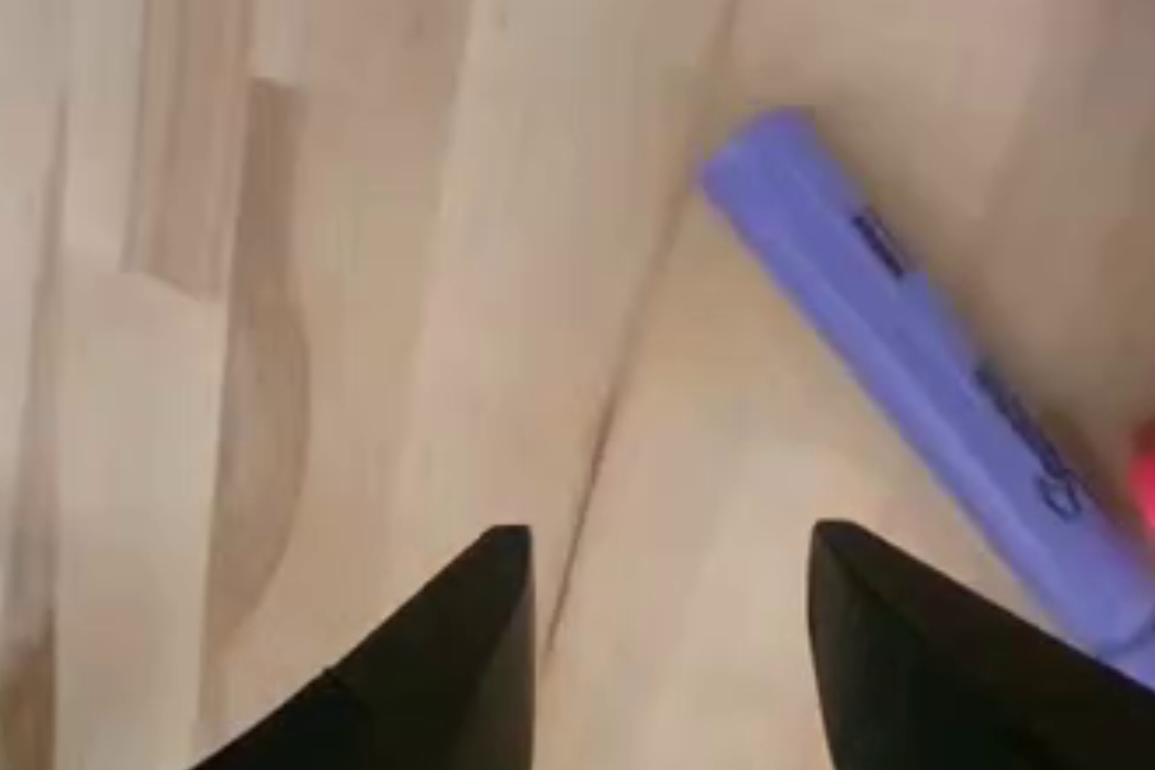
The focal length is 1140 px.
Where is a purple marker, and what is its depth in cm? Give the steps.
Pixel: (960, 435)
Edges: (943, 487), (1029, 416)
Size in pixels = √((1029 - 943)² + (487 - 416)²) = 112 px
Actual size ≈ 1.7 cm
Depth = focal length · actual size / size in pixels = 1140 · 1.7 / 112 = 17.3 cm
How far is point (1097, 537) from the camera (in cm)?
17.6
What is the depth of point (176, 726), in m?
0.29
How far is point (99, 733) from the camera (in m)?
0.30
